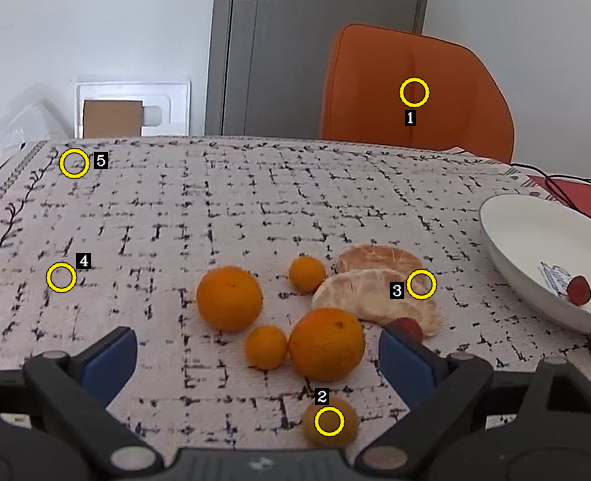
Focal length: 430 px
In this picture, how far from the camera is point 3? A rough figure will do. The depth is 0.31 meters.
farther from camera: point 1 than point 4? Yes.
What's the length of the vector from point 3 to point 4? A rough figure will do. Roughly 0.26 meters in a straight line.
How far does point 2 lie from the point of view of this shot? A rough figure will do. The camera is 0.19 meters from point 2.
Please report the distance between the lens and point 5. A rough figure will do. Roughly 0.41 meters.
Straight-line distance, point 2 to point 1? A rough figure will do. They're about 0.81 meters apart.
